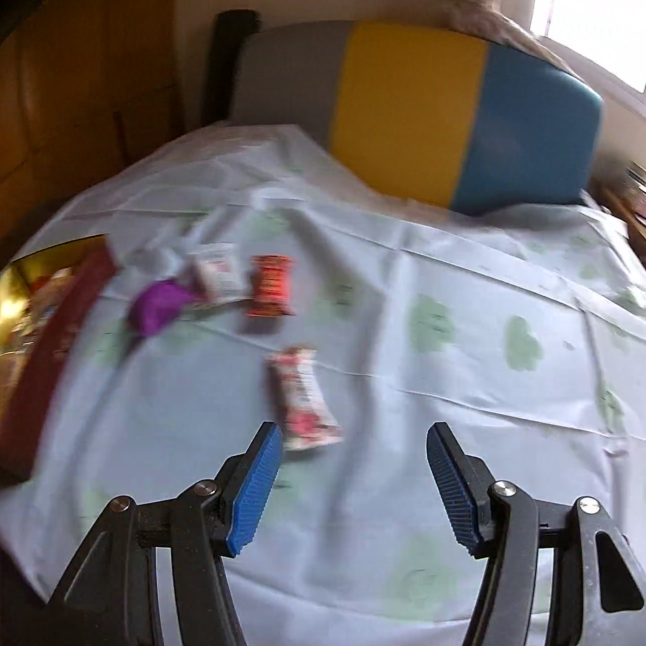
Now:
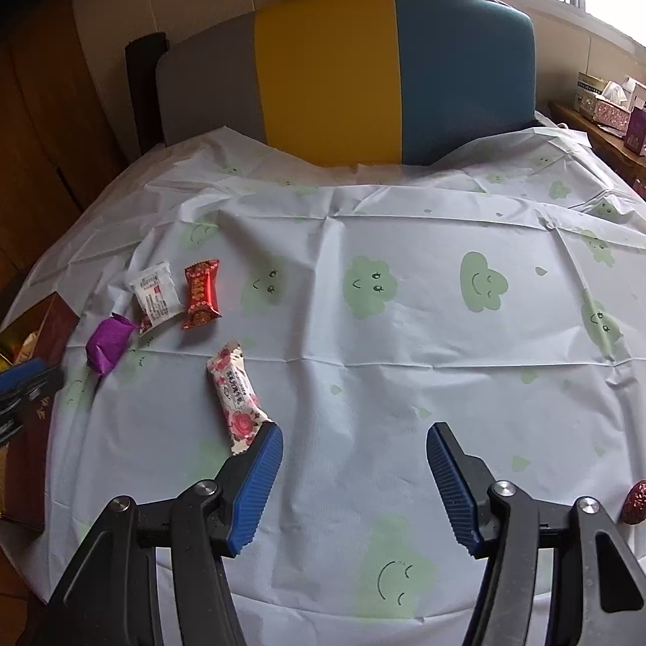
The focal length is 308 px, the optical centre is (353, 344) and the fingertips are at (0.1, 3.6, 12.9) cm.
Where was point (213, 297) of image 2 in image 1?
[287, 294]
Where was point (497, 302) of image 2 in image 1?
[530, 365]
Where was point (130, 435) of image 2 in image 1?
[169, 405]
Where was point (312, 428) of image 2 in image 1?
[368, 441]
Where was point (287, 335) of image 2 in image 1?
[354, 350]
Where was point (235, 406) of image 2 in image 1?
[298, 404]
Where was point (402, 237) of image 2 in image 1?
[461, 287]
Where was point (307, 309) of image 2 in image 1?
[375, 331]
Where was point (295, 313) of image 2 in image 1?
[364, 332]
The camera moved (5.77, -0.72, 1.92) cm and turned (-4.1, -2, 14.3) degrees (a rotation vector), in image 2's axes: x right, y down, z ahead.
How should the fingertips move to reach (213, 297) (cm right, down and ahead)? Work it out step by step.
In image 1: (287, 294)
Lens distortion: too large to triangulate
Depth by eye ≈ 24.5 cm
Right of the camera ≈ -12.1 cm
Down from the camera ≈ -4.1 cm
From the fingertips = (right, down, depth) − fingertips = (-12.1, -4.1, 24.5) − (0.1, 3.6, 12.9) = (-12.2, -7.7, 11.6) cm
If I closed now, would that point be between the fingertips? no
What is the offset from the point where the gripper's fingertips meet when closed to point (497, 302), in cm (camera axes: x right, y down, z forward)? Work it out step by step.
In image 1: (530, 365)
Lens distortion: too large to triangulate
Depth by eye ≈ 23.2 cm
Right of the camera ≈ 11.8 cm
Down from the camera ≈ -3.5 cm
From the fingertips = (right, down, depth) − fingertips = (11.8, -3.5, 23.2) − (0.1, 3.6, 12.9) = (11.7, -7.1, 10.3) cm
If I closed now, would that point be between the fingertips? no
